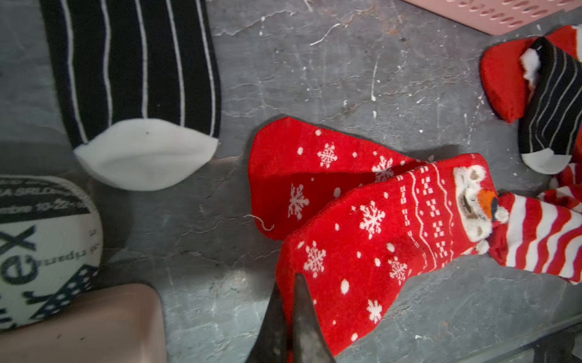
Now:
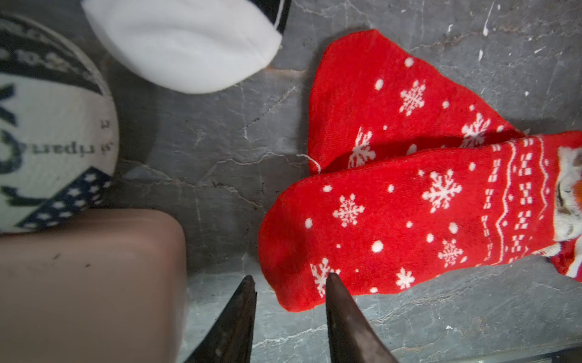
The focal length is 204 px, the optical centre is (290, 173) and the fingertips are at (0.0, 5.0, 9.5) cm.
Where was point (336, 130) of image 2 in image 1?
[273, 191]
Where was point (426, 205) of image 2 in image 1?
[365, 233]
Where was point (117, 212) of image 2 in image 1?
[104, 292]
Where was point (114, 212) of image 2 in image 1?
[101, 292]
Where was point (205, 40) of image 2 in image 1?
[160, 158]
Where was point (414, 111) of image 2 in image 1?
[332, 164]
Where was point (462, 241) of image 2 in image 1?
[402, 256]
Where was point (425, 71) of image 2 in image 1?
[331, 136]
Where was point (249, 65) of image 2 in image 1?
[195, 163]
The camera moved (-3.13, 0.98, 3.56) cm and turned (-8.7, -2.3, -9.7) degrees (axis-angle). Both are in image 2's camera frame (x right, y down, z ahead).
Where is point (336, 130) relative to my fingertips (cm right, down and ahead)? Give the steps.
In image 1: (273, 191)
Lens distortion: small
With the camera's turn undone = (273, 191) rotated by (8.7, 2.3, 9.7) degrees = (281, 158)
Parallax in x = 281 - 336 = -55 px
Pixels from centre = 281 - 290 = -9 px
Depth = (focal length * move right - pixels from centre * move ahead) / parallax = (204 * (-3.13) - (-9) * 3.56) / (-55) = (-638.52 - (-32.04)) / (-55) = -606.48 / (-55) = 11.0 cm
Right of the camera = (x - centre x) * depth / focal length = (336 - 290) * 11.0 / 204 = 2.5 cm
Down from the camera = (y - centre y) * depth / focal length = (130 - 173) * 11.0 / 204 = -2.3 cm
From the fingertips = (right, down, depth) - fingertips = (2.5, -2.3, 11.0) - (0.0, 5.0, 9.5) = (2.5, -7.3, 1.5) cm
Between the fingers? no
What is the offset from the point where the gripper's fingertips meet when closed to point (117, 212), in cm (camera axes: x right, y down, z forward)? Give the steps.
In image 1: (104, 292)
Lens distortion: small, but non-square pixels can throw off triangulation
Depth ≈ 8.3 cm
Right of the camera = (x - centre x) * depth / focal length = (117 - 290) * 8.3 / 204 = -7.0 cm
Down from the camera = (y - centre y) * depth / focal length = (212 - 173) * 8.3 / 204 = 1.6 cm
From the fingertips = (right, down, depth) - fingertips = (-7.0, 1.6, 8.3) - (0.0, 5.0, 9.5) = (-7.0, -3.4, -1.2) cm
Between the fingers? no
